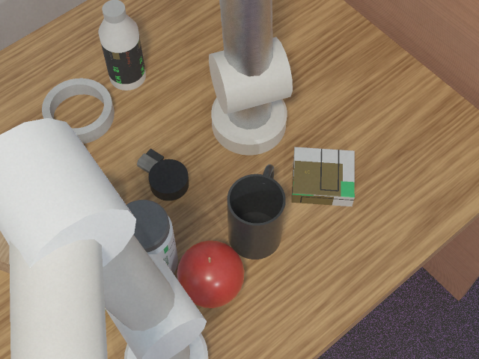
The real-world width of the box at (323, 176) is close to 0.081 m.
